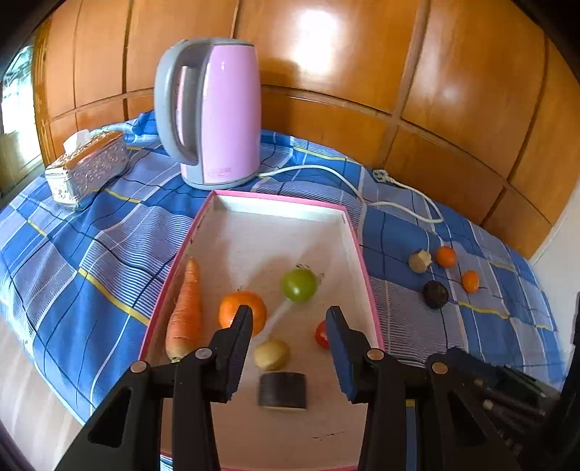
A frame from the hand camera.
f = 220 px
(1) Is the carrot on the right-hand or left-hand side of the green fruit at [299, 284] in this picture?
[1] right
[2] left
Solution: 2
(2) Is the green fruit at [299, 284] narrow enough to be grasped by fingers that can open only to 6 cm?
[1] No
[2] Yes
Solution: 2
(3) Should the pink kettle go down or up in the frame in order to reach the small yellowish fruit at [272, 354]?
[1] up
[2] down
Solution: 2
